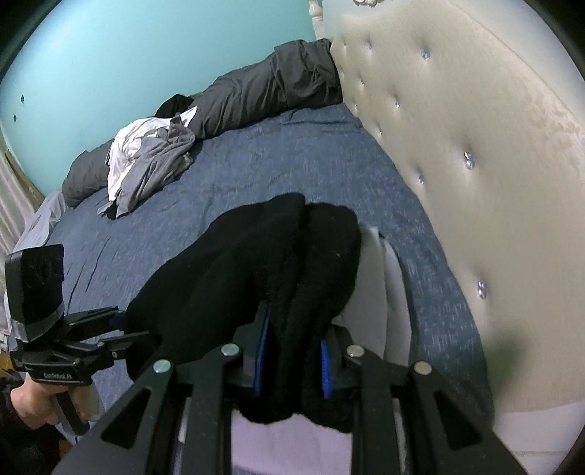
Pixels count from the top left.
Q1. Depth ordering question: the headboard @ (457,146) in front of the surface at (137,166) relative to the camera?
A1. Yep.

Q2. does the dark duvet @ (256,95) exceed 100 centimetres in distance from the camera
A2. Nope.

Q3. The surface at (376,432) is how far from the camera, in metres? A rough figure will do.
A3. 0.04 metres.

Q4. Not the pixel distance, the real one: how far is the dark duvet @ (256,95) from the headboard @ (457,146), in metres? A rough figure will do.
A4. 0.73 metres.

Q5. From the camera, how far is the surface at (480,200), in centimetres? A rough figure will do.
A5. 16 centimetres.

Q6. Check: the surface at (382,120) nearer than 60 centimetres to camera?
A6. Yep.

